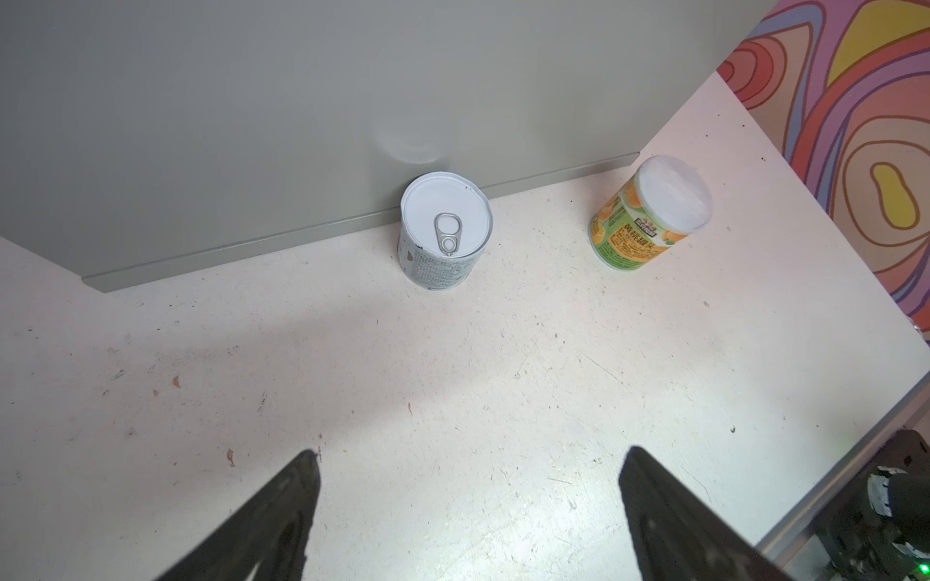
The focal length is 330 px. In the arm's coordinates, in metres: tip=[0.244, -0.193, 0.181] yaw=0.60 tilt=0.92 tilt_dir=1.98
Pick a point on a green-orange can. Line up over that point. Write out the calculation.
Green-orange can: at (649, 211)
Going straight down, the gripper lands at: (408, 457)
Offset right in the picture ≈ 0.189 m
Offset up in the picture ≈ 0.180 m
Picture right, in the arm's axes = (cos(yaw), sin(yaw)) = (cos(0.60), sin(0.60)) = (0.825, 0.565)
Picture up, in the arm's axes = (-sin(yaw), cos(yaw)) = (-0.565, 0.825)
Move = offset right * picture right + offset up * picture up = 0.189 * (0.825, 0.565) + 0.180 * (-0.565, 0.825) = (0.054, 0.255) m
New position = tip + move = (0.244, -0.193) + (0.054, 0.255) = (0.298, 0.062) m
Length of the move = sqrt(0.054^2 + 0.255^2) = 0.261 m
Lined up already (within 0.02 m)? 0.261 >= 0.02, so no
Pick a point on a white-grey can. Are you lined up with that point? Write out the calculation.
White-grey can: at (446, 231)
Going straight down, the gripper lands at: (408, 457)
Offset right in the picture ≈ 0.013 m
Offset up in the picture ≈ 0.149 m
Picture right, in the arm's axes = (cos(yaw), sin(yaw)) = (cos(0.60), sin(0.60)) = (0.825, 0.565)
Picture up, in the arm's axes = (-sin(yaw), cos(yaw)) = (-0.565, 0.825)
Move = offset right * picture right + offset up * picture up = 0.013 * (0.825, 0.565) + 0.149 * (-0.565, 0.825) = (-0.073, 0.130) m
New position = tip + move = (0.244, -0.193) + (-0.073, 0.130) = (0.171, -0.063) m
Length of the move = sqrt((-0.073)^2 + 0.130^2) = 0.149 m
Lined up (within 0.02 m)? 0.149 >= 0.02, so no
